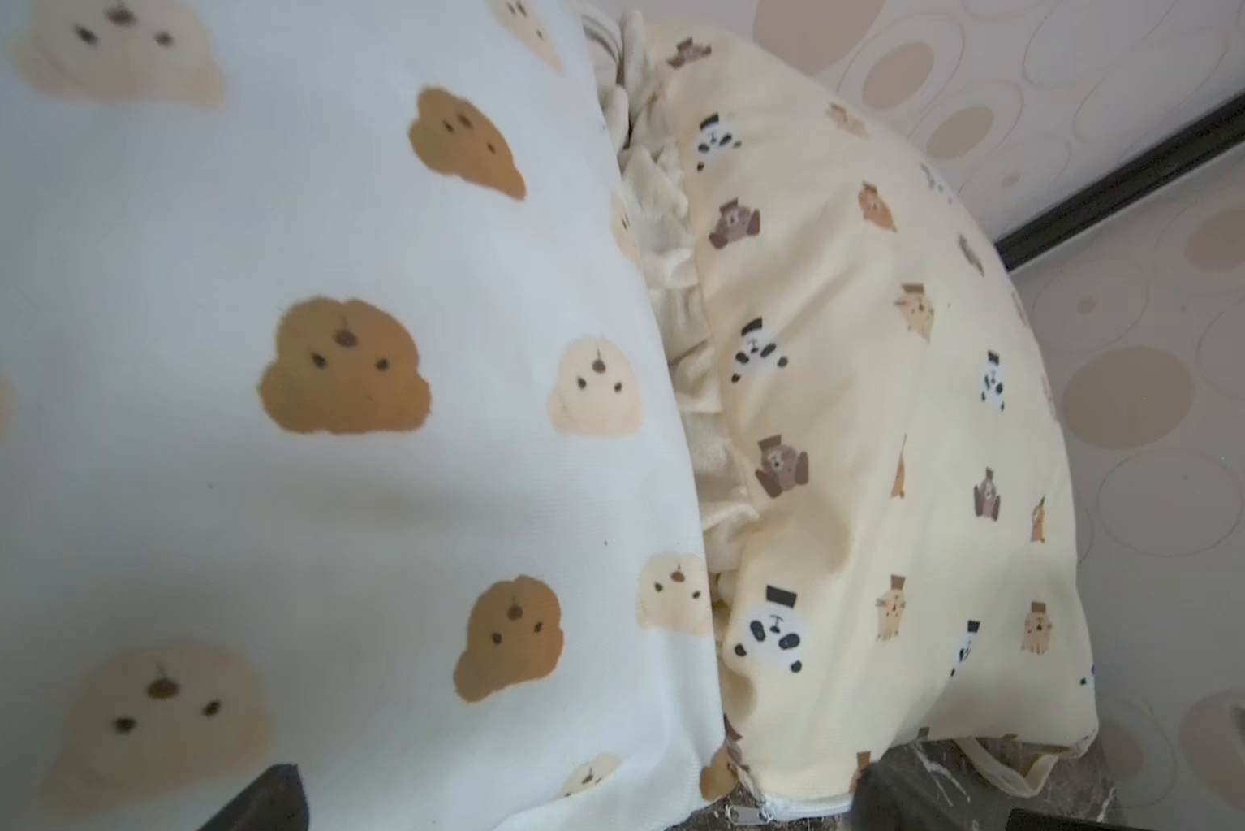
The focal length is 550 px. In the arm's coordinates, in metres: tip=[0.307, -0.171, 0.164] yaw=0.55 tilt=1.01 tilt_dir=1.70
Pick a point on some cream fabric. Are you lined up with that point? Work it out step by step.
Cream fabric: at (883, 475)
Spot straight below the gripper: (437, 773)
Error right in the picture: about 0.187 m
Error up in the picture: about 0.112 m
Picture right, in the arm's axes = (cos(yaw), sin(yaw)) = (cos(0.55), sin(0.55)) = (0.853, 0.523)
Picture up, in the arm's axes = (-sin(yaw), cos(yaw)) = (-0.523, 0.853)
Move = error right * picture right + error up * picture up = 0.187 * (0.853, 0.523) + 0.112 * (-0.523, 0.853) = (0.101, 0.193) m
New position = tip + move = (0.307, -0.171) + (0.101, 0.193) = (0.408, 0.022) m
Distance to move = sqrt(0.101^2 + 0.193^2) = 0.218 m
Lined up (within 0.02 m)? 0.218 >= 0.02, so no
